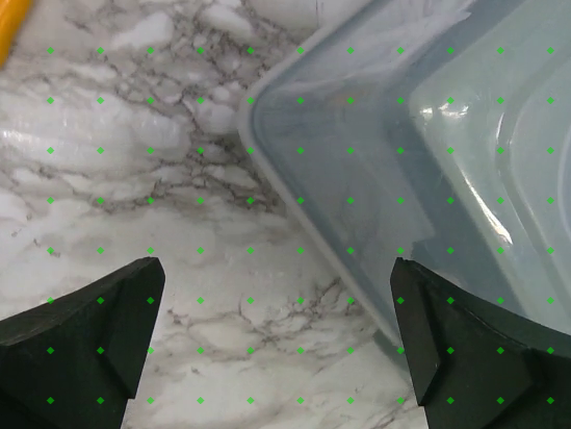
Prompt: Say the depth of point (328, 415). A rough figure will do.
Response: 37 centimeters

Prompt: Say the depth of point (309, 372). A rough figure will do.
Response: 35 centimeters

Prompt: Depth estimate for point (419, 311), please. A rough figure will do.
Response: 12 centimeters

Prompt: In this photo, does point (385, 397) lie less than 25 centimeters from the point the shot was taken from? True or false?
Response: False

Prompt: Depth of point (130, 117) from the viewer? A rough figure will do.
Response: 27 centimeters

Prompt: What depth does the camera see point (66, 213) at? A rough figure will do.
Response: 27 centimeters

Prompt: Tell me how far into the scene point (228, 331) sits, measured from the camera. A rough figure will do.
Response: 32 centimeters

